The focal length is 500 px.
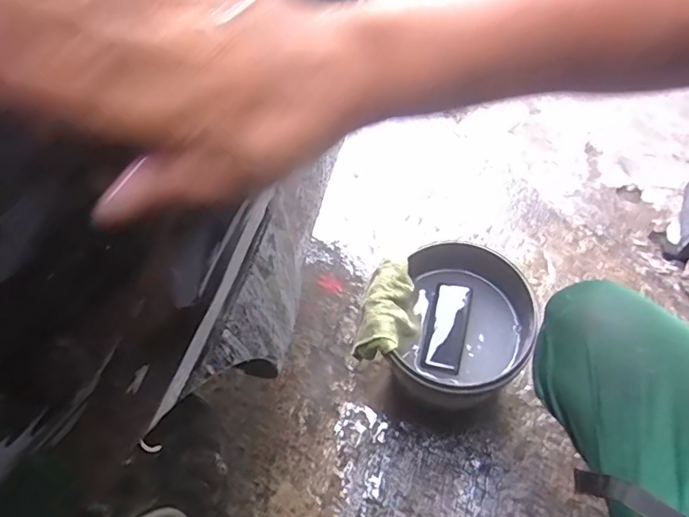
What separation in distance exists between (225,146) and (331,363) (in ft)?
2.58

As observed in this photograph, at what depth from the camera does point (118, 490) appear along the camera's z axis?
399 mm

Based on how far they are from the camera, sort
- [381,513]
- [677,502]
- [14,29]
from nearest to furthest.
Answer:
[14,29]
[677,502]
[381,513]

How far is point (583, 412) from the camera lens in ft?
1.77

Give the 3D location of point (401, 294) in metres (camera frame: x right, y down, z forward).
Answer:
(0.086, 0.053, 0.746)

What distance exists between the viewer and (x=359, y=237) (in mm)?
1064

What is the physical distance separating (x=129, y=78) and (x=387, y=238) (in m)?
0.92

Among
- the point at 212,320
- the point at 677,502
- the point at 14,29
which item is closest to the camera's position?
the point at 14,29

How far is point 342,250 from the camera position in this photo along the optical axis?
1056mm

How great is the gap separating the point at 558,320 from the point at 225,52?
0.52 m

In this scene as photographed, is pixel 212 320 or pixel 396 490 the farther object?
pixel 396 490

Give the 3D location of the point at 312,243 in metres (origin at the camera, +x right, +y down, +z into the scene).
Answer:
(-0.066, -0.034, 1.060)

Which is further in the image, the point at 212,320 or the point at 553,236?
the point at 553,236

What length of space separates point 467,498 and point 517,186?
633mm

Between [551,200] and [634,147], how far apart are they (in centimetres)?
27.5

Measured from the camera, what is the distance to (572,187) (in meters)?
1.13

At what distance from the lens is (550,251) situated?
3.309 feet

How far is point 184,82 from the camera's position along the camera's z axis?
17.9cm

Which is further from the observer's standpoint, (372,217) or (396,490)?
(372,217)

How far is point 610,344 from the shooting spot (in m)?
0.53

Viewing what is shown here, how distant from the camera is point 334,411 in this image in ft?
2.98

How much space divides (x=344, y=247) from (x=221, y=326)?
694 mm

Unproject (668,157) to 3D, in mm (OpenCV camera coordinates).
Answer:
(756, -237, 1139)
